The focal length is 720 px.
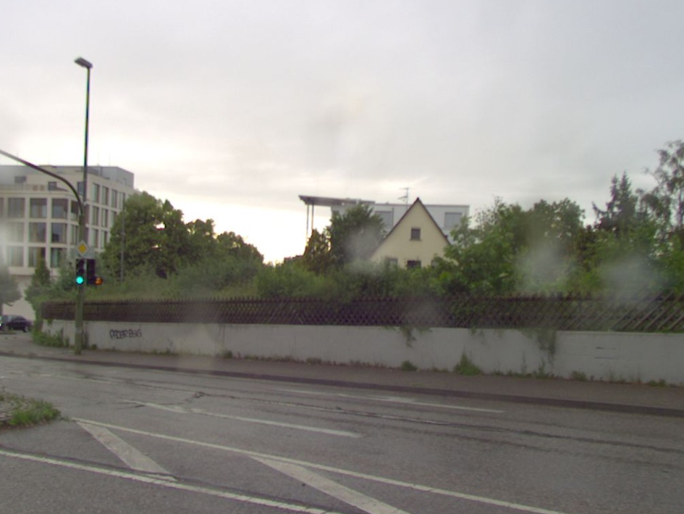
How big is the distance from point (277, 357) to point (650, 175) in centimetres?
5928

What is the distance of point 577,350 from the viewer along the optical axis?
14.3 meters

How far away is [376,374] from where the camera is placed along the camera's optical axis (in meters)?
16.7

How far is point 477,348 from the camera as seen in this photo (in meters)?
15.6

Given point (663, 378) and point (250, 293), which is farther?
point (250, 293)

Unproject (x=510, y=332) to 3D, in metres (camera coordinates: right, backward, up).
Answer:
(3.43, -15.23, -1.52)

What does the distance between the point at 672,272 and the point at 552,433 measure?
4024 mm

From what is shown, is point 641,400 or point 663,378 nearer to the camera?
point 641,400

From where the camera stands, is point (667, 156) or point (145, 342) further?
point (667, 156)

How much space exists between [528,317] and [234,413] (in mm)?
7224

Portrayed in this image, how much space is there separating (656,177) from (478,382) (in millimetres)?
61345

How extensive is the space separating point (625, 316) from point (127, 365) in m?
12.8

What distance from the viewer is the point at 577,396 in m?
12.3

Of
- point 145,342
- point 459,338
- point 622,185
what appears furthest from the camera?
point 622,185

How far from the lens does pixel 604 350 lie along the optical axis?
14.0 metres

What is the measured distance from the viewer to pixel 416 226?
5783 cm

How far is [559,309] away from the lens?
15023 mm

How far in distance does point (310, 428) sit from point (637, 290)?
8218 millimetres

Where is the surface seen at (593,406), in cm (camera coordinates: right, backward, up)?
(390, -1159, -228)

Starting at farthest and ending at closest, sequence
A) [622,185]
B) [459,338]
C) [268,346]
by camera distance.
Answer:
[622,185] → [268,346] → [459,338]

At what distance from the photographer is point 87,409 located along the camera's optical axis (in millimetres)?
10194

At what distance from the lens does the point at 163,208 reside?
60.3 metres

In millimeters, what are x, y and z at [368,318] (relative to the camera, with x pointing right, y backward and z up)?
(599, -17417, -1445)
